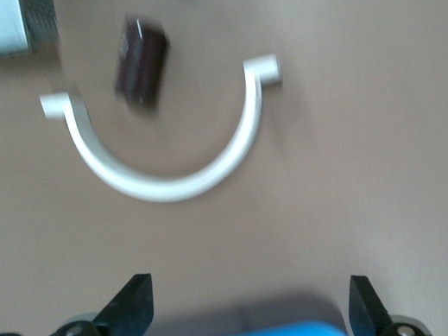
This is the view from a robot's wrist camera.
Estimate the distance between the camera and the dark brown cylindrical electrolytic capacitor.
In this image, the depth of the dark brown cylindrical electrolytic capacitor is roughly 26.0 centimetres.
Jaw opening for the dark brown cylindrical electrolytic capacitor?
The width of the dark brown cylindrical electrolytic capacitor is 3.4 centimetres.
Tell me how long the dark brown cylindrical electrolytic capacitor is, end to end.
Along its longest axis, the dark brown cylindrical electrolytic capacitor measures 6.6 centimetres.
